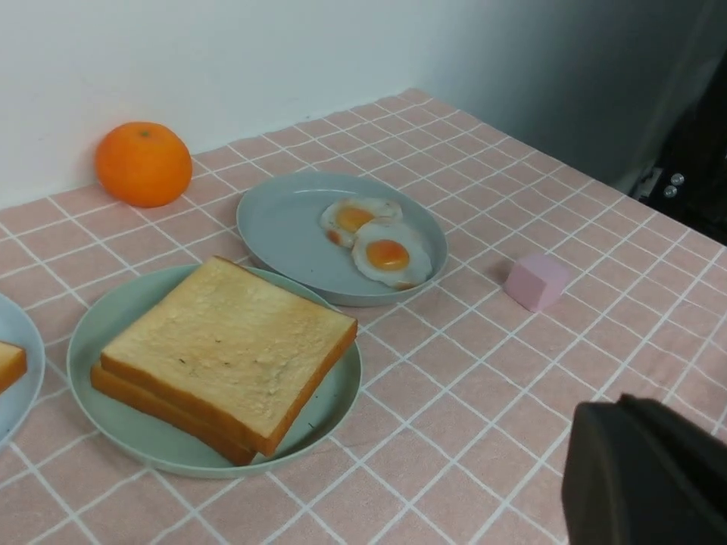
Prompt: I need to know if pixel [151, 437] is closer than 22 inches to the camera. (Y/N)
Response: Y

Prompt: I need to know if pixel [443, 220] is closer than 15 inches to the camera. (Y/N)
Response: N

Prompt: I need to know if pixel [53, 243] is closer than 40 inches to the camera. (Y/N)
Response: Y

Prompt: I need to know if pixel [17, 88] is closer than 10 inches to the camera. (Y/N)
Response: N

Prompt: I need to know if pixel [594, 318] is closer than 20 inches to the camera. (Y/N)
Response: N

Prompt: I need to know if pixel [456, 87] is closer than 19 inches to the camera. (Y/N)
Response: N

